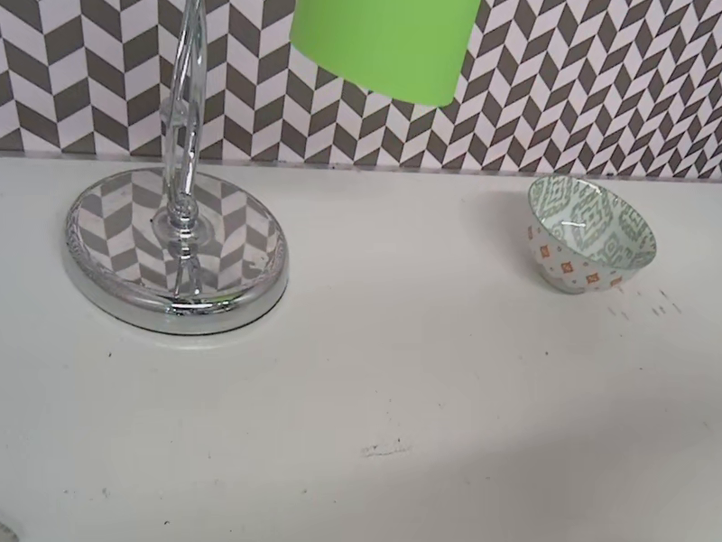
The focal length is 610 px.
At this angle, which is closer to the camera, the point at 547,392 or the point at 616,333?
the point at 547,392

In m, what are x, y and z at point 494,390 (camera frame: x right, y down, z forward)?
(0.096, 0.082, 0.421)

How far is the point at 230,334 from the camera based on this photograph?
397 mm

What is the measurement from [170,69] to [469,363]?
0.982 ft

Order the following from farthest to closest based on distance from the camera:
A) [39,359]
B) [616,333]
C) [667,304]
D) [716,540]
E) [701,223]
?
[701,223]
[667,304]
[616,333]
[716,540]
[39,359]

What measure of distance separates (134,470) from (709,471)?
0.39 metres

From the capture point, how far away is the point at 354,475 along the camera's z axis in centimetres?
34.1

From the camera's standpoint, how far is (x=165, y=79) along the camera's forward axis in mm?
490

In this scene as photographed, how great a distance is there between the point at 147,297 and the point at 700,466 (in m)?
0.40

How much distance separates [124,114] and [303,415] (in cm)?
26.8

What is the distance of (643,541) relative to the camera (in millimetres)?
358

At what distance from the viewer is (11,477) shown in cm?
29.2

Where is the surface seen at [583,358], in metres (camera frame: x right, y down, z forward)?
(0.178, 0.067, 0.473)

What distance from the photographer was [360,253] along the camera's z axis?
1.610 ft

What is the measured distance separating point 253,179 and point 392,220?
0.12m

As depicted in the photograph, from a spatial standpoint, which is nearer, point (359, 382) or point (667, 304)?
point (359, 382)

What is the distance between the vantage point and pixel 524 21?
1.860 ft

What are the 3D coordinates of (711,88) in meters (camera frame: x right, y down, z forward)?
(0.387, -0.180, 0.704)

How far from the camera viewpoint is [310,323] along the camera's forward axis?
0.42 metres

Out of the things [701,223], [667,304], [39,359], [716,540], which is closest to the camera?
[39,359]

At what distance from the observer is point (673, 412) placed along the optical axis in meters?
0.46

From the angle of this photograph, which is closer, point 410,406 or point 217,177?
point 410,406

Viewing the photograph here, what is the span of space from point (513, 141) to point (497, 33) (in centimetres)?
11.0
